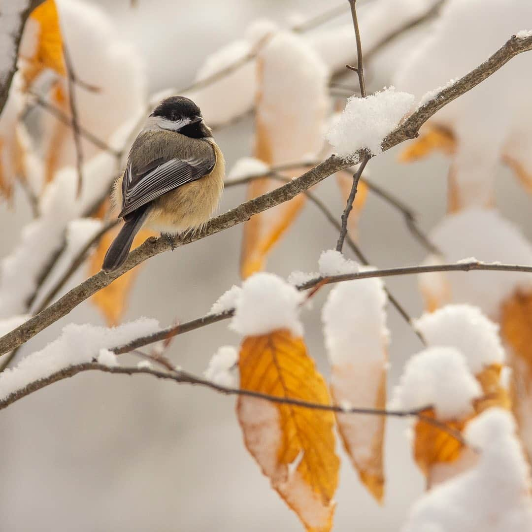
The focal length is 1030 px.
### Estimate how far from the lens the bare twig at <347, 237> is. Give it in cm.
51.7 centimeters.

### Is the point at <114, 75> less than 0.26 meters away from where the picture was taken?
No.

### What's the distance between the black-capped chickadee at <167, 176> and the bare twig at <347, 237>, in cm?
13.3 centimeters.

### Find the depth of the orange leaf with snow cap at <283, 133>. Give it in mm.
564 millimeters.

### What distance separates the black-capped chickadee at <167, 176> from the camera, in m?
0.598 meters.

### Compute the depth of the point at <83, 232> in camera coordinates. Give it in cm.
58.9 centimeters.

